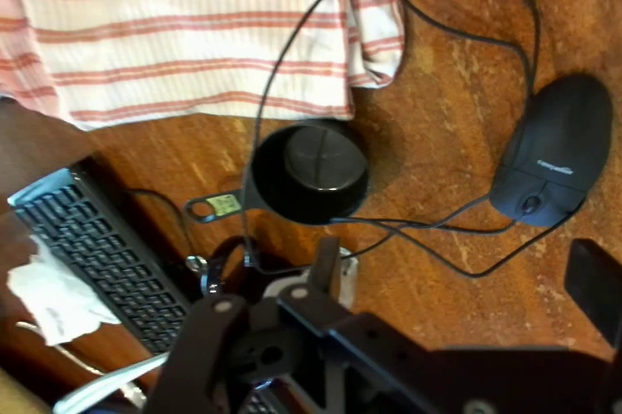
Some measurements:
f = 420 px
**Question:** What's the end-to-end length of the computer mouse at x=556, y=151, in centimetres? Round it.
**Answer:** About 10 centimetres

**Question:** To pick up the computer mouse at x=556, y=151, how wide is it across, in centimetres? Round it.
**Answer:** About 6 centimetres

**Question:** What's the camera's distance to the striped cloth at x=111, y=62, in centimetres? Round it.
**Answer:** About 29 centimetres

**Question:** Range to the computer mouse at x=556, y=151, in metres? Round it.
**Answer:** About 0.26 metres

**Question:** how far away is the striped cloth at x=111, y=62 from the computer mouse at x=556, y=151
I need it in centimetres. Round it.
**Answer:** About 30 centimetres

